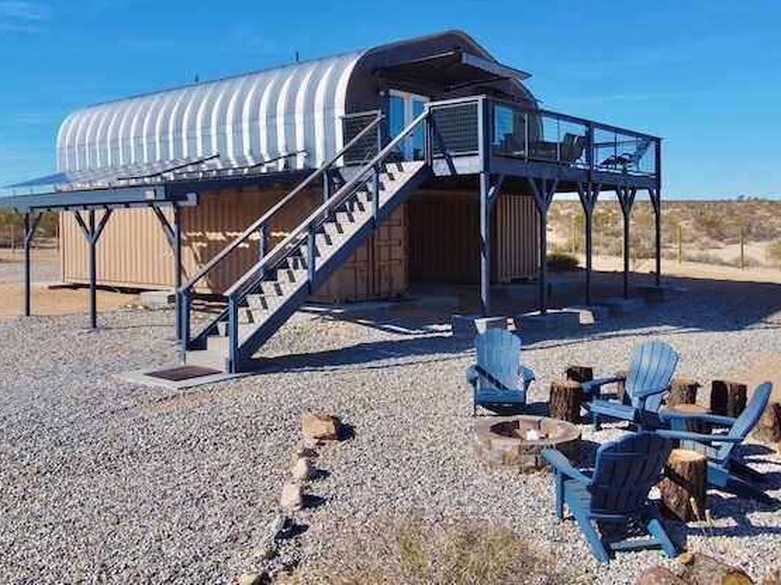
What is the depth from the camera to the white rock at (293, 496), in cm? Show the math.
Edge pixels: (292, 482), (292, 510)
Actual span parallel to the image plane ≈ 20.0 cm
Span in the image = 510 − 482 = 28 px
Focal length ≈ 760 px
Depth = focal length × actual span ÷ span in the image = 760 × 20.0 ÷ 28 = 542.9 cm
